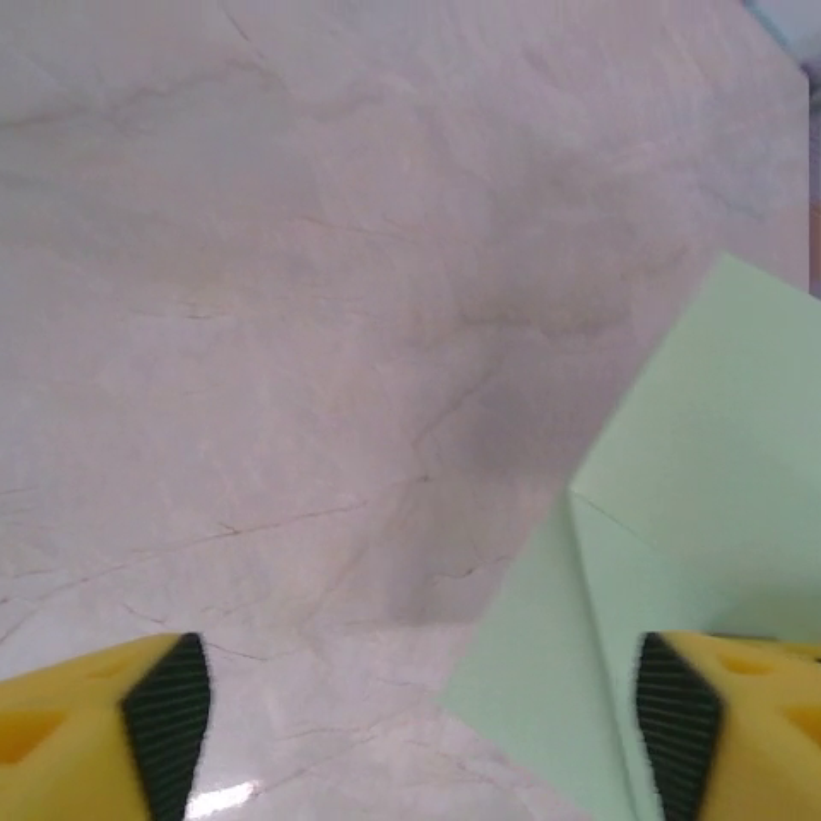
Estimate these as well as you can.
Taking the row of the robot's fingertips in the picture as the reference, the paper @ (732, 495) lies above it.
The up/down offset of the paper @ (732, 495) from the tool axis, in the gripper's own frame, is 5 cm down.
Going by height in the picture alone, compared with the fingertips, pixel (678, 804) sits lower.
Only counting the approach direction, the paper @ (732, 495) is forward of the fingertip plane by 12 cm.
